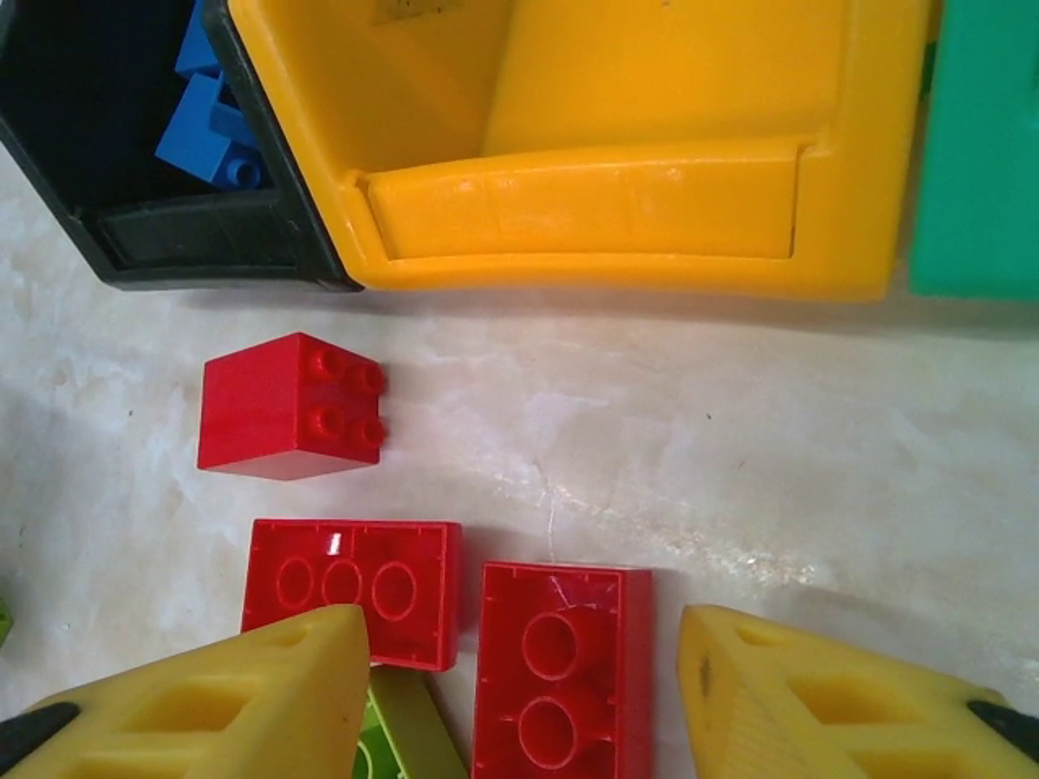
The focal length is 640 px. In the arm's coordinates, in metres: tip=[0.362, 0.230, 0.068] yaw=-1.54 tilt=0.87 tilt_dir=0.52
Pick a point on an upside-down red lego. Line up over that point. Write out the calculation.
Upside-down red lego: pixel (562, 666)
Where the gripper would land: (610, 625)
Offset right in the image ≈ -0.011 m
Offset up in the image ≈ -0.008 m
Image right, in the arm's axes = (cos(yaw), sin(yaw)) = (cos(-1.54), sin(-1.54)) = (0.031, -1.000)
Image up, in the arm's axes = (-sin(yaw), cos(yaw)) = (1.000, 0.031)
Move = offset right * image right + offset up * image up = -0.011 * (0.031, -1.000) + (-0.008) * (1.000, 0.031) = (-0.008, 0.011) m
New position = tip + move = (0.362, 0.230) + (-0.008, 0.011) = (0.354, 0.241) m
Length of the move = sqrt((-0.008)^2 + 0.011^2) = 0.014 m
Already lined up (within 0.02 m)? 0.014 < 0.02, so yes
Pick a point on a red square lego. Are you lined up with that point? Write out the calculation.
Red square lego: pixel (293, 406)
Where the gripper would land: (610, 625)
Offset right in the image ≈ -0.078 m
Offset up in the image ≈ 0.051 m
Image right, in the arm's axes = (cos(yaw), sin(yaw)) = (cos(-1.54), sin(-1.54)) = (0.031, -1.000)
Image up, in the arm's axes = (-sin(yaw), cos(yaw)) = (1.000, 0.031)
Move = offset right * image right + offset up * image up = -0.078 * (0.031, -1.000) + 0.051 * (1.000, 0.031) = (0.049, 0.080) m
New position = tip + move = (0.362, 0.230) + (0.049, 0.080) = (0.411, 0.310) m
Length of the move = sqrt(0.049^2 + 0.080^2) = 0.094 m
Lined up (within 0.02 m)? 0.094 >= 0.02, so no
